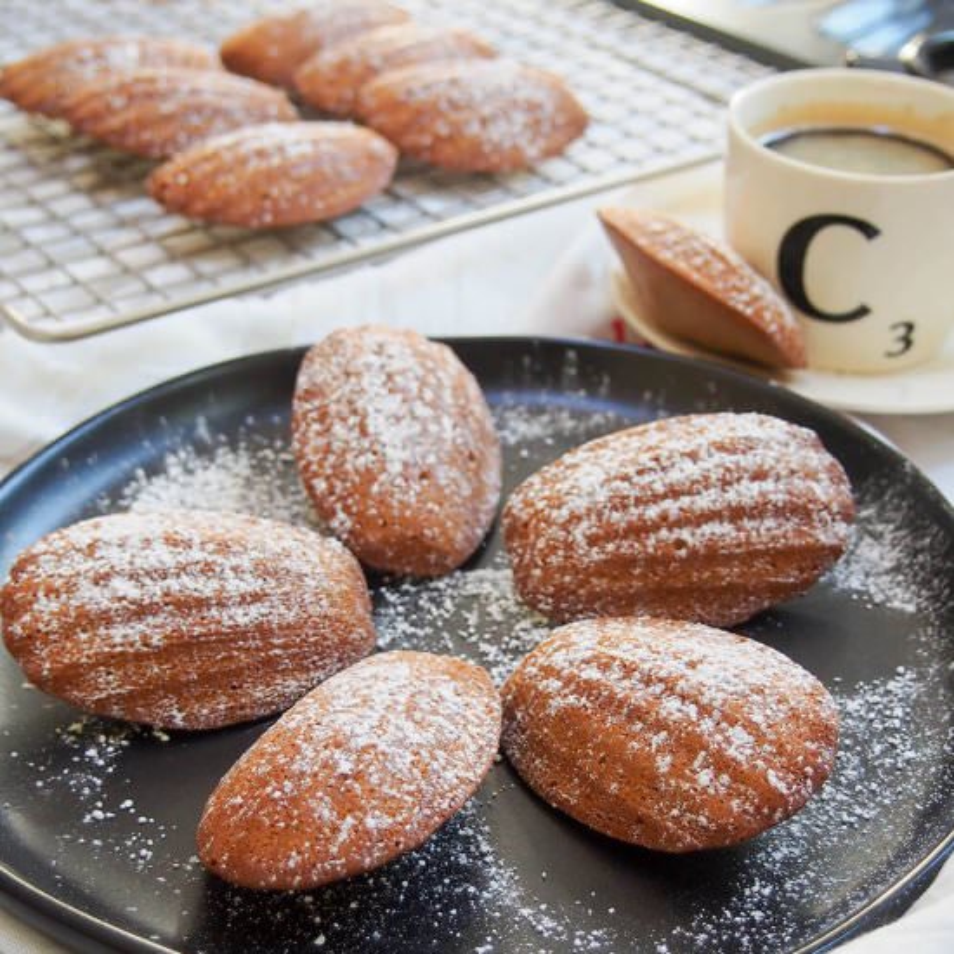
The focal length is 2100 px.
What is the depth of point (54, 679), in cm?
43.0
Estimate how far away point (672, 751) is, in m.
0.406
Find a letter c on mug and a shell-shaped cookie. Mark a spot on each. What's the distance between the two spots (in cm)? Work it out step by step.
Letter c on mug: at (798, 255), depth ≈ 55.7 cm
Shell-shaped cookie: at (680, 521), depth ≈ 46.2 cm
Gap across the image ≈ 7.9 cm
Depth gap = 55.7 - 46.2 = 9.5 cm
Total distance = sqrt(gap across the image^2 + depth gap^2) = sqrt(7.9^2 + 9.5^2) = 12.4 cm
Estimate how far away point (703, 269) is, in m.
0.545
